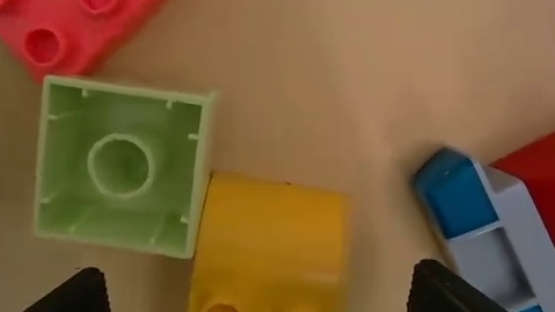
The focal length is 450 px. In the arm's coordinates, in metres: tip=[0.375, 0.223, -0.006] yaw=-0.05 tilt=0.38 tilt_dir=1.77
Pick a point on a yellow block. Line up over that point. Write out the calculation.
Yellow block: pixel (267, 242)
Going straight down, the gripper lands at: (259, 289)
Error right in the picture ≈ 0.002 m
Error up in the picture ≈ 0.009 m
Picture right, in the arm's axes = (cos(yaw), sin(yaw)) = (cos(-0.05), sin(-0.05)) = (0.999, -0.050)
Picture up, in the arm's axes = (-sin(yaw), cos(yaw)) = (0.050, 0.999)
Move = error right × picture right + error up × picture up = 0.002 × (0.999, -0.050) + 0.009 × (0.050, 0.999) = (0.002, 0.009) m
New position = tip + move = (0.375, 0.223) + (0.002, 0.009) = (0.377, 0.232) m
Length of the move = √(0.002² + 0.009²) = 0.009 m
Already lined up (within 0.02 m)? 0.009 < 0.02, so yes
